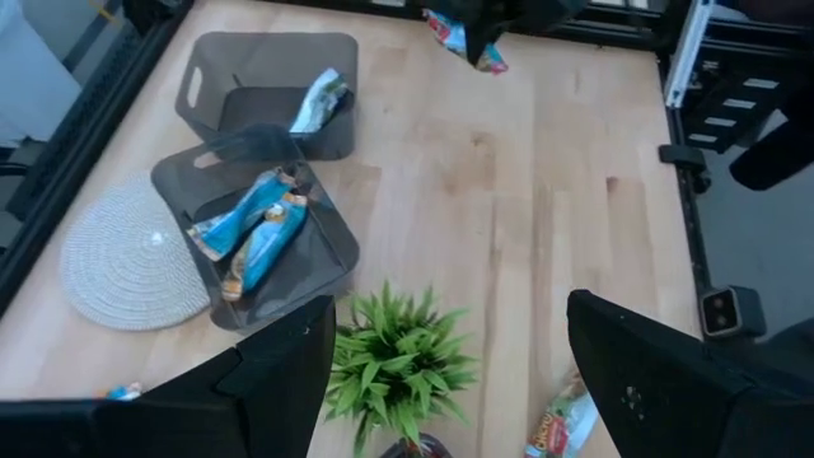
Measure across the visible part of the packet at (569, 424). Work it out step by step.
Real size ≈ 4.2 cm
Edges: (545, 411), (587, 435)
Apparent size = sqrt((587 - 545)^2 + (435 - 411)^2) = 48 px
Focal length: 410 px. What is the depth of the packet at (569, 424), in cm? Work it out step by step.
Distance = focal length * real size / apparent size = 410 * 4.2 / 48 = 35.9 cm
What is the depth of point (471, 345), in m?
0.420
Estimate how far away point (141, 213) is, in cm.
46.9
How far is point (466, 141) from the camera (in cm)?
53.9
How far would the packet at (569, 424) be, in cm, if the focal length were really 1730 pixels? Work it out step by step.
Distance = focal length * real size / apparent size = 1730 * 4.2 / 48 = 151.4 cm
